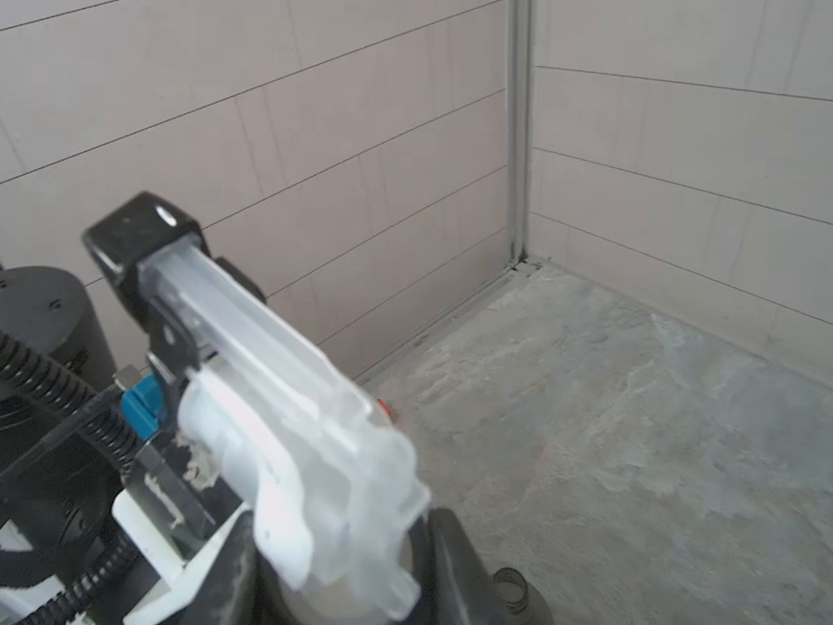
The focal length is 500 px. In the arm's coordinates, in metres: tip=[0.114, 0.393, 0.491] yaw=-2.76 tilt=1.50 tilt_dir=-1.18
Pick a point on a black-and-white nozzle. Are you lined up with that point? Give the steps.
Black-and-white nozzle: at (283, 431)
Where the gripper would land if it went straight down: (345, 534)
Error right in the picture ≈ -0.003 m
Error up in the picture ≈ -0.003 m
Picture right, in the arm's axes = (cos(yaw), sin(yaw)) = (cos(-2.76), sin(-2.76)) = (-0.928, -0.372)
Picture up, in the arm's axes = (-sin(yaw), cos(yaw)) = (0.372, -0.928)
Move = error right * picture right + error up * picture up = -0.003 * (-0.928, -0.372) + (-0.003) * (0.372, -0.928) = (0.002, 0.004) m
Target = tip + move = (0.114, 0.393) + (0.002, 0.004) = (0.116, 0.397) m
Length of the move = sqrt(0.002^2 + 0.004^2) = 0.004 m
Lined up (within 0.02 m)? 0.004 < 0.02, so yes
